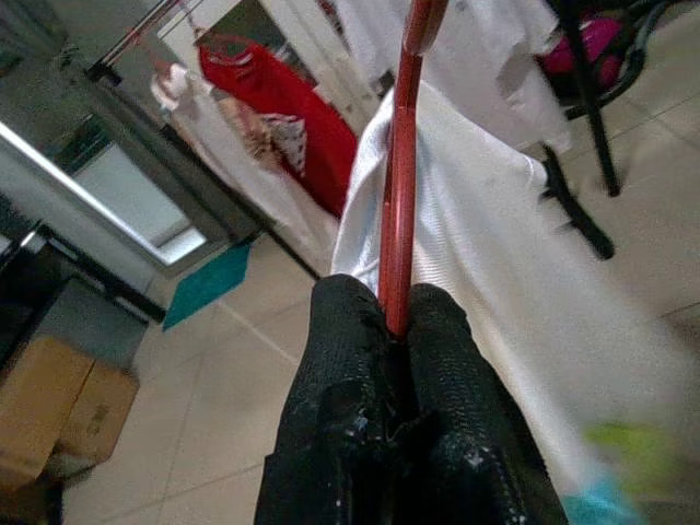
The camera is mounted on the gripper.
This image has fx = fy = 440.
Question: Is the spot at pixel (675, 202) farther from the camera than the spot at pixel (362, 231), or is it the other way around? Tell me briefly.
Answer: Looks like the spot at pixel (675, 202).

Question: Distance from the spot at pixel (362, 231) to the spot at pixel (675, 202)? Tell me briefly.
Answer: Roughly 1.061 m.

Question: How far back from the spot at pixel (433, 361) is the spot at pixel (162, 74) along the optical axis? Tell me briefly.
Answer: Roughly 0.786 m farther from the camera.

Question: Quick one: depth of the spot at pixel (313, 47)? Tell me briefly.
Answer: The depth is 1.237 m.

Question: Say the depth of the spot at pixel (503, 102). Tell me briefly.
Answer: The spot at pixel (503, 102) sits about 0.815 m away.

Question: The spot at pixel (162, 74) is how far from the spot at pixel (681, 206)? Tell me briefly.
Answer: Roughly 1.089 m.

